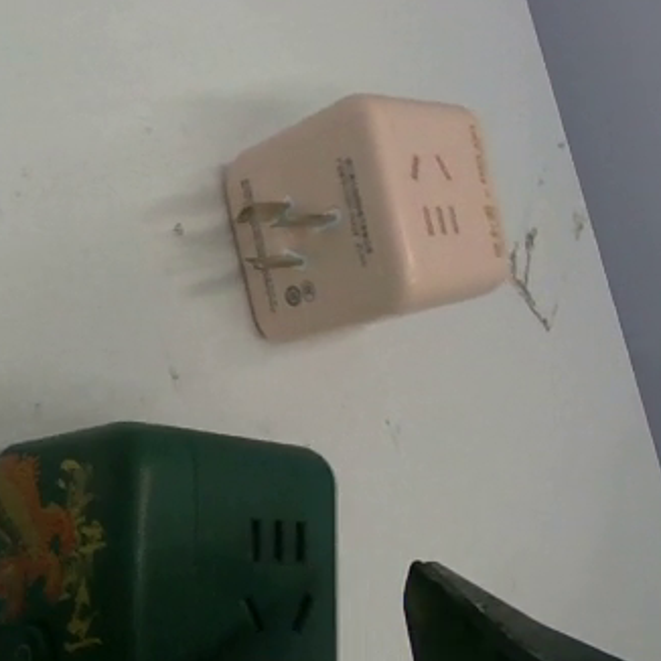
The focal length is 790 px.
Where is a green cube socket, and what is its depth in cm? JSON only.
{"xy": [165, 578], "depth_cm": 13.5}
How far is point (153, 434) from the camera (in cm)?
14.0
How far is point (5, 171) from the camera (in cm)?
18.7
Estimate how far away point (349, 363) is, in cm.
26.6
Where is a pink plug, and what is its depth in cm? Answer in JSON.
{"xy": [370, 213], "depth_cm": 19.6}
